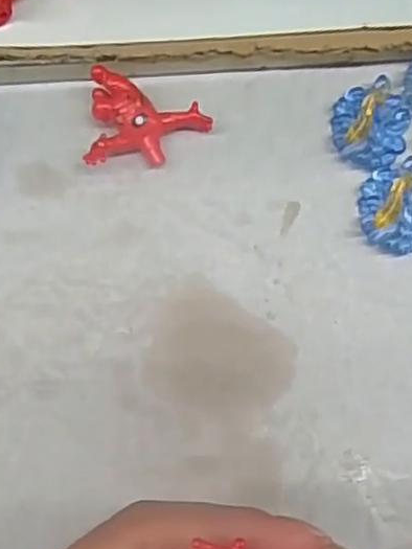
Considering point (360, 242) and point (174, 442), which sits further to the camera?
point (360, 242)

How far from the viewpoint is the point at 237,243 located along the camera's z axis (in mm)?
247

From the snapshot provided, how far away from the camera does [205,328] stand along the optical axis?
23.5 centimetres

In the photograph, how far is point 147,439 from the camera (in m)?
0.224

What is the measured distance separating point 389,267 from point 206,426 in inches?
3.68

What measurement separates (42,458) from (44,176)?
109 mm

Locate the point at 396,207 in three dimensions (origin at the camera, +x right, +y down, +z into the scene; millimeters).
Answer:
(71, -25, 244)

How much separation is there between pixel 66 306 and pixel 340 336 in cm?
10.3

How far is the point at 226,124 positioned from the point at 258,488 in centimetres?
14.2

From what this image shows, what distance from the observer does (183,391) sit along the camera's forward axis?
22.8 centimetres

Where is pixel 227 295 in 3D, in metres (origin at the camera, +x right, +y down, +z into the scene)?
(0.008, 0.008, 0.240)

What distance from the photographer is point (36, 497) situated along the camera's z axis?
215 mm

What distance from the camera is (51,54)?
24.6 centimetres

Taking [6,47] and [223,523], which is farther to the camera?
[6,47]

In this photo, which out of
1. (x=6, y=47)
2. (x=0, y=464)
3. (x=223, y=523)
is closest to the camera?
(x=223, y=523)

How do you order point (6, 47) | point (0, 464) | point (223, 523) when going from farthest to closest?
point (6, 47) > point (0, 464) > point (223, 523)

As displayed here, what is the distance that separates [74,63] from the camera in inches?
9.84

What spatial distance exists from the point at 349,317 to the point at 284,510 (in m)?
0.075

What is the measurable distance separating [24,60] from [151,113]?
0.054m

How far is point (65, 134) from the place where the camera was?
25.5 centimetres

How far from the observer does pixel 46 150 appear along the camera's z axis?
0.831 ft

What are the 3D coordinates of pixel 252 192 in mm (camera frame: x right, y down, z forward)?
(18, -32, 254)
